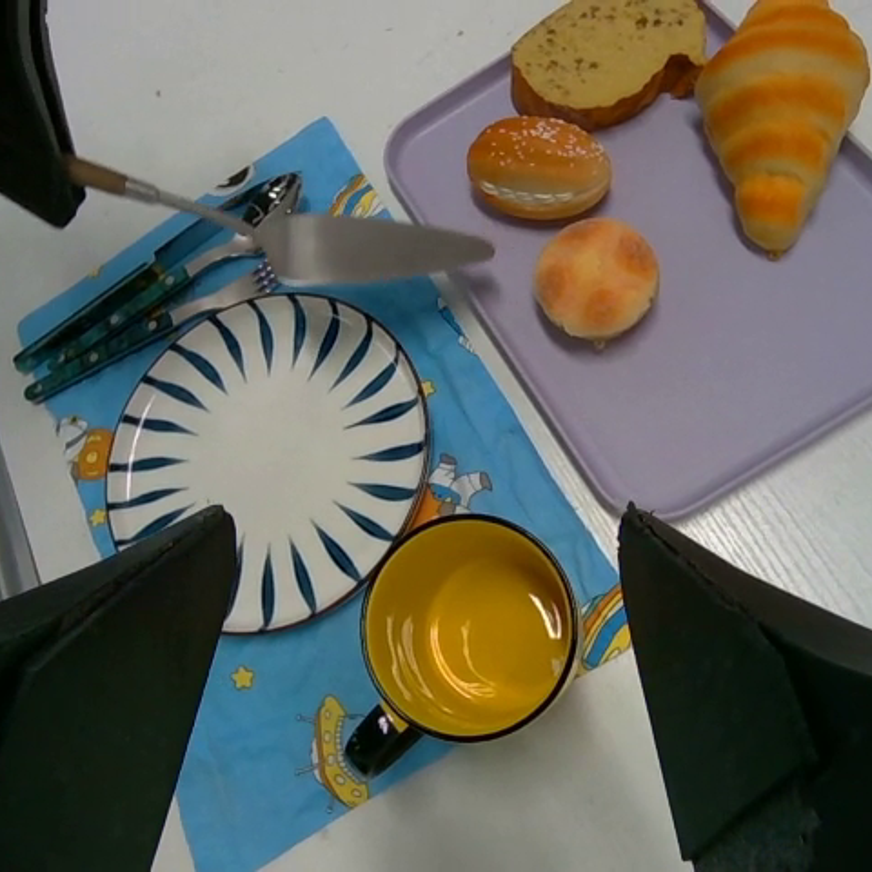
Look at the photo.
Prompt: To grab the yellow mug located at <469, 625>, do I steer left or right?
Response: Right.

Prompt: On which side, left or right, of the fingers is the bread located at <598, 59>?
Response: Right.

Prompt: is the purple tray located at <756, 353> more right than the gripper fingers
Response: Yes.

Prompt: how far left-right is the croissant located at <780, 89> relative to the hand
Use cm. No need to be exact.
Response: 17cm to the right.

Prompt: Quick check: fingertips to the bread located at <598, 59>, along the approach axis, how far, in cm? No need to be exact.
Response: About 36cm.

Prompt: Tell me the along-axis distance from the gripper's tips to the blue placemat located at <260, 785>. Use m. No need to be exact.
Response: About 0.01m.

